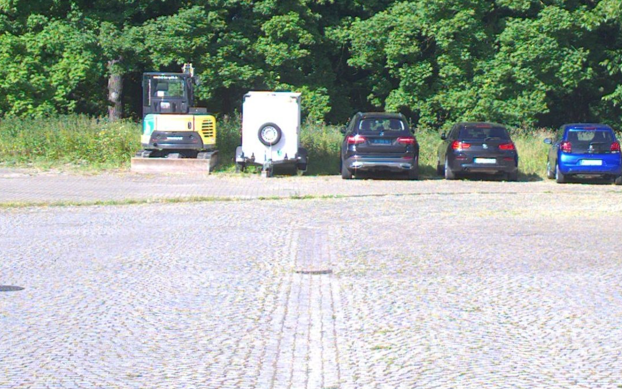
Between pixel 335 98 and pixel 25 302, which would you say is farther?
pixel 335 98

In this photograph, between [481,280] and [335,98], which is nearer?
[481,280]

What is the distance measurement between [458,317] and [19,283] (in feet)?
15.9

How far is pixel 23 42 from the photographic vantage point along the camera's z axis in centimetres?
5967

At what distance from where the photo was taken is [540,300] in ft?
56.7

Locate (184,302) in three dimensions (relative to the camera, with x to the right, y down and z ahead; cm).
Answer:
(-109, 92, 1711)

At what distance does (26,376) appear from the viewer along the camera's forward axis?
1185cm

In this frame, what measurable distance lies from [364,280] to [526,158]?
92.3ft

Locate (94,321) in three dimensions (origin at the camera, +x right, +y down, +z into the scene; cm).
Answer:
(-166, 96, 1521)

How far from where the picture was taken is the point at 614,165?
4786 centimetres

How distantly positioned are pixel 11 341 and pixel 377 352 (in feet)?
8.21

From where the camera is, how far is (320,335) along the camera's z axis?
48.9 feet

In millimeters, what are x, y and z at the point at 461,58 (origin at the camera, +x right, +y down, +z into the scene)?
(4677, -4204, 61860)

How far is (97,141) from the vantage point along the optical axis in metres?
53.9

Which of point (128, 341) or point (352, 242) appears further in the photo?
point (352, 242)

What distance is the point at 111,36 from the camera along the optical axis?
2337 inches

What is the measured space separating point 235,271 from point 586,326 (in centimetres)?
686

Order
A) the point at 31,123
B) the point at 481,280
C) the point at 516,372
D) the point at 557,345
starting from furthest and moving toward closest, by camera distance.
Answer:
the point at 31,123 > the point at 481,280 > the point at 557,345 > the point at 516,372

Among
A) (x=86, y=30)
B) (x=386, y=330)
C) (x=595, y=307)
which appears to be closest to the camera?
(x=386, y=330)

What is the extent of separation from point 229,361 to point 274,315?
319 cm

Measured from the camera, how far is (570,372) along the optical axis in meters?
12.1

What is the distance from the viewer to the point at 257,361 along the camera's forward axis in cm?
1303

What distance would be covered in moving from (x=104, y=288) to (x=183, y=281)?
142 centimetres
